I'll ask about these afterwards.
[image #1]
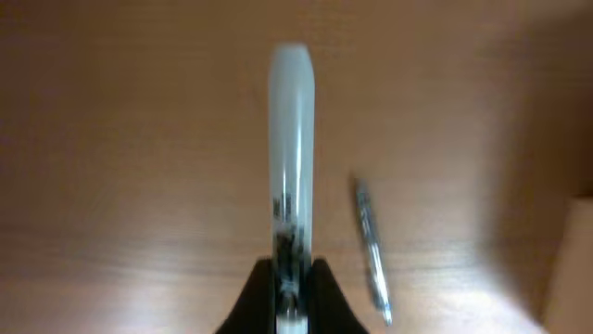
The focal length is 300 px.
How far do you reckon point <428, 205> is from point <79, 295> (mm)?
328
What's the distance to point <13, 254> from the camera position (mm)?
268
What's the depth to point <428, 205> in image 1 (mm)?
257
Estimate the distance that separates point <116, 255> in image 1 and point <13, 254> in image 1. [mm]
93
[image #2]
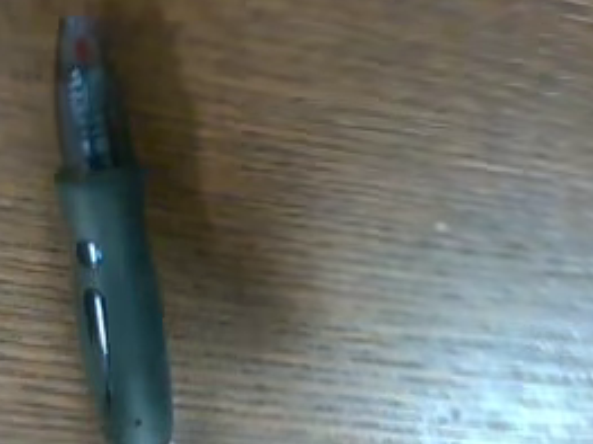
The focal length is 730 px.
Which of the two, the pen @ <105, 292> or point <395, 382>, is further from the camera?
point <395, 382>
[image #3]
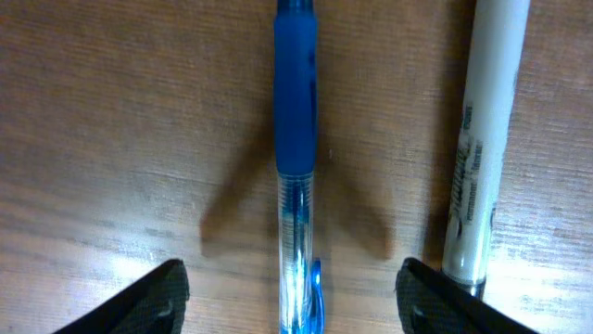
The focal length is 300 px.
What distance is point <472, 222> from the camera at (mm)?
85
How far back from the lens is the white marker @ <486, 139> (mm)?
78
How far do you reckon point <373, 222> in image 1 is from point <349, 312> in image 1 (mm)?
207
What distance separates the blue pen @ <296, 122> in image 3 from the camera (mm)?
78
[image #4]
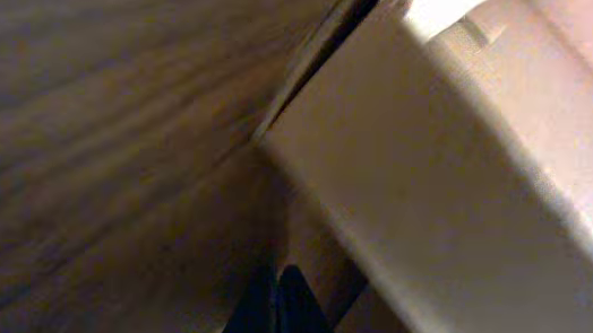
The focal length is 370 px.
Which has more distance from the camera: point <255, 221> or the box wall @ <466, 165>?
point <255, 221>
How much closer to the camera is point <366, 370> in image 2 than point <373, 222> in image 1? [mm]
148
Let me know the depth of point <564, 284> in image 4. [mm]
66
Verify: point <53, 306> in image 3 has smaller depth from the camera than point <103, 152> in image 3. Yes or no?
no
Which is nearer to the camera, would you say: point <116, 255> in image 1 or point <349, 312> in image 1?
point <349, 312> in image 1
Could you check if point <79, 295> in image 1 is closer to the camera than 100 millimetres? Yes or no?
no
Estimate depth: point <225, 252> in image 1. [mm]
267
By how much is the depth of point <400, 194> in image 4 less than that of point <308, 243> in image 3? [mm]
23
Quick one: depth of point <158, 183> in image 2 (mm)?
97
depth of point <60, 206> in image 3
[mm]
102
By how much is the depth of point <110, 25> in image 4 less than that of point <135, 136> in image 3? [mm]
41
